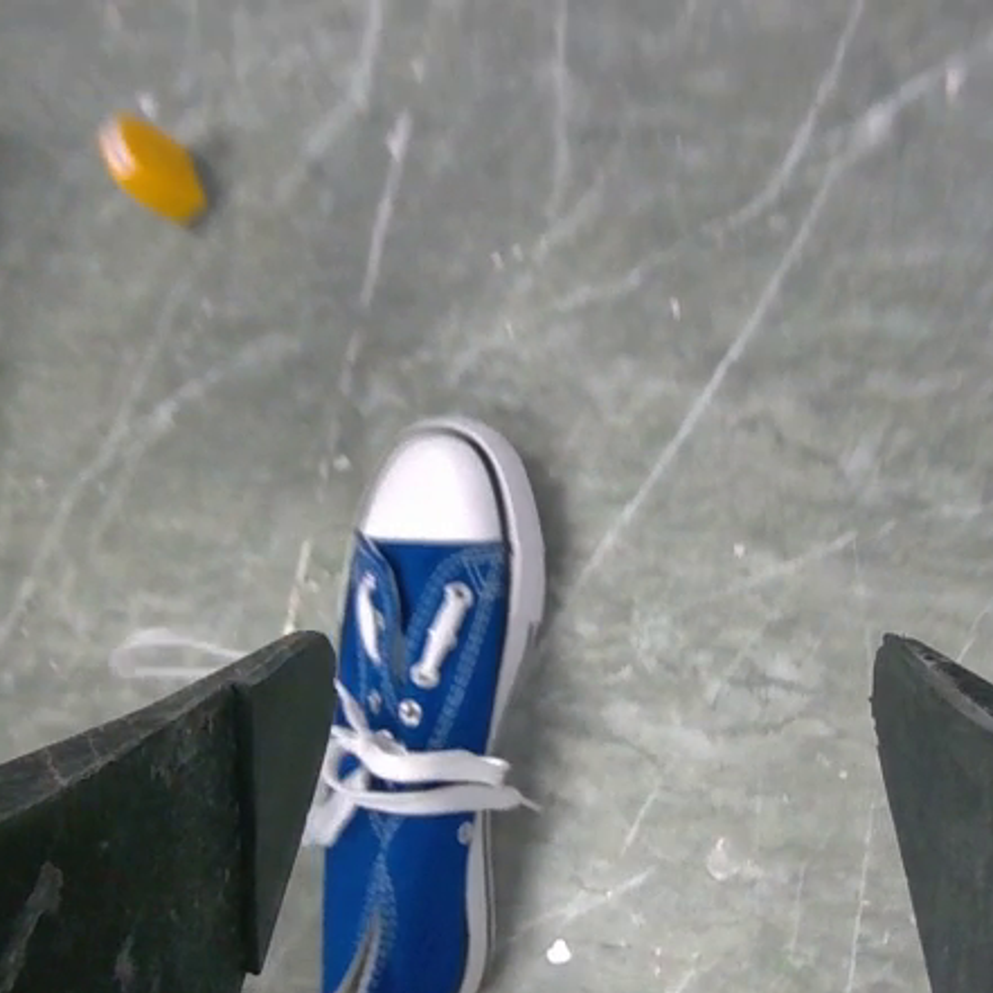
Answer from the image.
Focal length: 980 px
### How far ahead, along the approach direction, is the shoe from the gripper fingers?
around 6.5 in

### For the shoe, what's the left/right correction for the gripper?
left: 2.9 in

